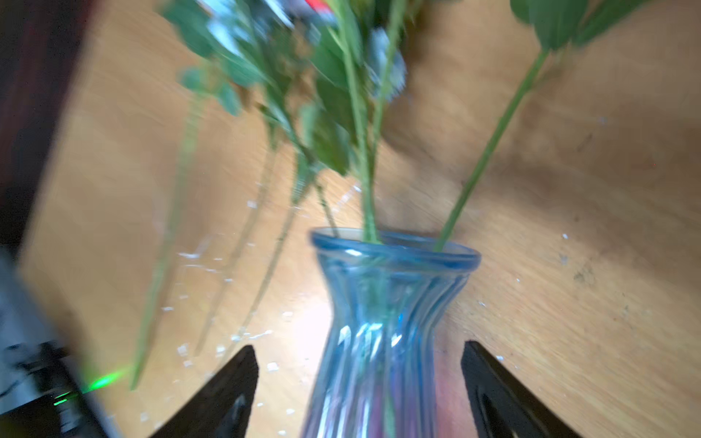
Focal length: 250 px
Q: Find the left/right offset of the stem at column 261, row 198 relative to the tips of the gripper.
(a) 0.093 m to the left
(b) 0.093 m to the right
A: a
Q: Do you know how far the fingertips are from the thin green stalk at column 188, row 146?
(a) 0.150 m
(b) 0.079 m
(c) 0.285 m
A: c
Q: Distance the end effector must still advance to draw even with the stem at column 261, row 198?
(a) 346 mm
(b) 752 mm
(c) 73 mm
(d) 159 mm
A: d
